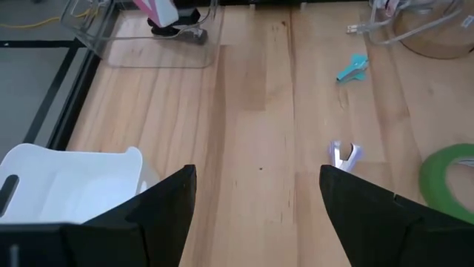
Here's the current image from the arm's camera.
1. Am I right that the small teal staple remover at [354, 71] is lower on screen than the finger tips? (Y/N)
N
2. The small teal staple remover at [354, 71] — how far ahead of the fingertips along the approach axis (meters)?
roughly 0.316 m
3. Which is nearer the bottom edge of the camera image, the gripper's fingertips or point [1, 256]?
point [1, 256]
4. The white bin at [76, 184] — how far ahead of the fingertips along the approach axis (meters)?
roughly 0.231 m
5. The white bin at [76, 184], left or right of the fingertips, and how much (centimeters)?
left: 26.9 cm
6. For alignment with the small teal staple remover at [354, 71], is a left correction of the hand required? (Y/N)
N
